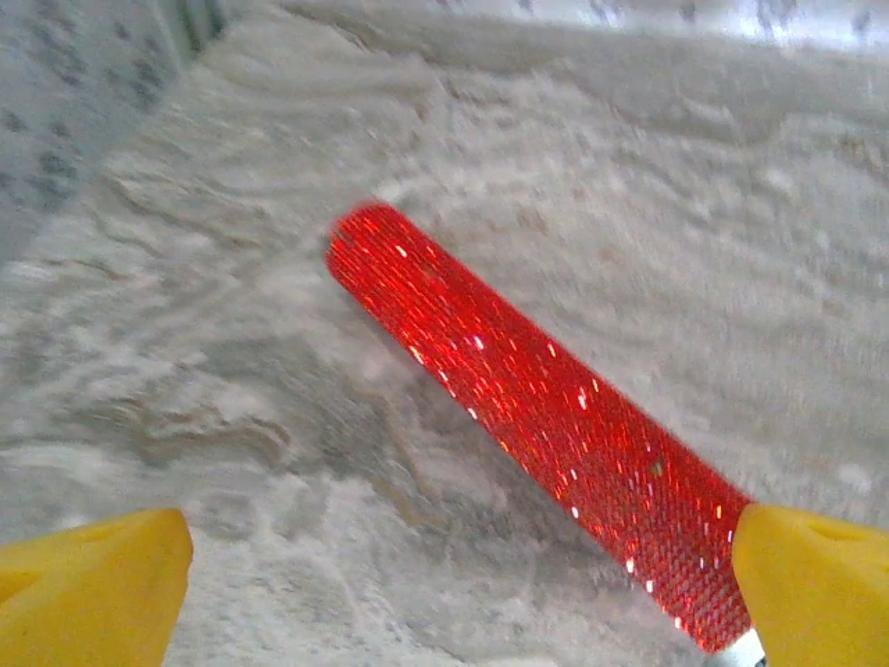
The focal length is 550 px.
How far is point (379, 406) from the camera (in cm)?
20.4
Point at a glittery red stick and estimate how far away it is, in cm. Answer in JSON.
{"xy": [653, 503], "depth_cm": 14.5}
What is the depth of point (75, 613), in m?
0.068
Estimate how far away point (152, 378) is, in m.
0.212
